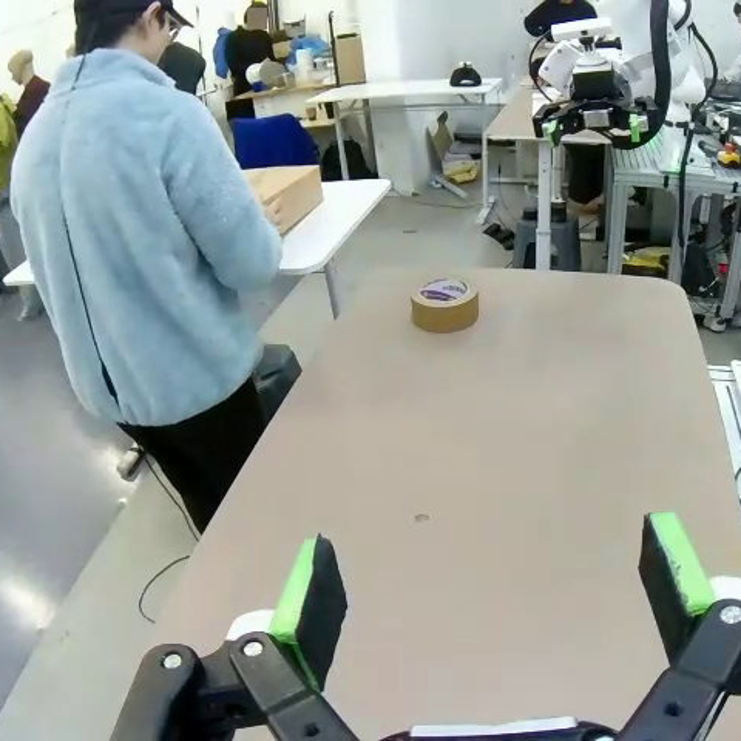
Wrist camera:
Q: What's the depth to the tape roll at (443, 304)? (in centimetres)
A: Looks like 85.2 cm.
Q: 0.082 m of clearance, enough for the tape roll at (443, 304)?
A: no
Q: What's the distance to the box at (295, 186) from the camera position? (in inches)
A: I'd estimate 51.9 in.
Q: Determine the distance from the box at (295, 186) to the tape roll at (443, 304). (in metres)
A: About 0.705 m apart.
